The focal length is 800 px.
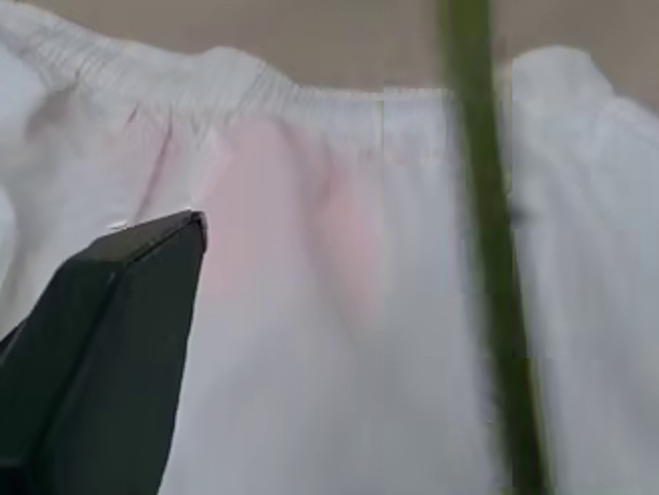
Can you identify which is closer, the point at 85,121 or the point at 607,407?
the point at 607,407

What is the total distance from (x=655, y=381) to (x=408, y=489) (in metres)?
0.072

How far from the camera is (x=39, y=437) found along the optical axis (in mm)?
64

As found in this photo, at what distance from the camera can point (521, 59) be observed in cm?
27.6

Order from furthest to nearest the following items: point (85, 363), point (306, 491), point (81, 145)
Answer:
point (81, 145) → point (306, 491) → point (85, 363)

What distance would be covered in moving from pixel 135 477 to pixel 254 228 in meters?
0.162

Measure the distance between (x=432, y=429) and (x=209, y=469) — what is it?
56 mm

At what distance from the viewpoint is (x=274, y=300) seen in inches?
8.90

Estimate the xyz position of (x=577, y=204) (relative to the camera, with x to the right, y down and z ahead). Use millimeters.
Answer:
(76, -13, 238)

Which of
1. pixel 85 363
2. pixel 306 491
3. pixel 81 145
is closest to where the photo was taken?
pixel 85 363

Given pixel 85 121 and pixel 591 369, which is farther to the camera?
pixel 85 121

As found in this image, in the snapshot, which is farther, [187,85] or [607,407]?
[187,85]

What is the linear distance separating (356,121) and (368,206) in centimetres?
3.6

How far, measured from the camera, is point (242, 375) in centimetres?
21.4

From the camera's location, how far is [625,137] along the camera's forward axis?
25.0 cm

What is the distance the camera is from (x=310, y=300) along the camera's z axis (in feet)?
0.741

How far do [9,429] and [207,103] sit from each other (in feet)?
0.720

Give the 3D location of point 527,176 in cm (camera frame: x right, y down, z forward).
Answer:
(6.3, -2.3, 24.6)

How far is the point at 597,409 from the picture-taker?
0.671 feet

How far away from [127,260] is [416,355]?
14.3 cm

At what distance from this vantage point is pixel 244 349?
8.58 inches

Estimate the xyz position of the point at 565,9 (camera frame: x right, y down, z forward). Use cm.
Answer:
(9.3, -9.4, 30.0)

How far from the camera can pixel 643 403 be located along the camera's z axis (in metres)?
0.204
